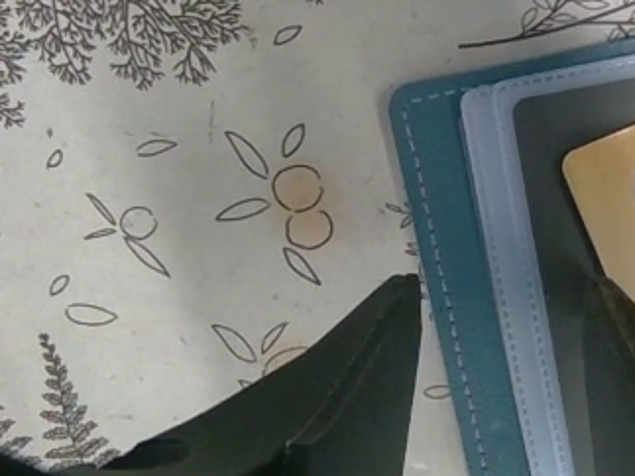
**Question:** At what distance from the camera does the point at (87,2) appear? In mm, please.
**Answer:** ~167 millimeters.

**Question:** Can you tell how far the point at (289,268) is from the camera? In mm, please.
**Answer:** ~168 millimeters.

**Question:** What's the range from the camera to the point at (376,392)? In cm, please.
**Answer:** ~10.4 centimeters.

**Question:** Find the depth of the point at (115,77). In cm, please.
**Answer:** ~16.8 centimeters.

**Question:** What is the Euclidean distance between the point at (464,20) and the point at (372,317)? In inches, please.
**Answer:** ~2.4 inches.

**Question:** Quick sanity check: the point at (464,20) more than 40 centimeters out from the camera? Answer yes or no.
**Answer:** No.

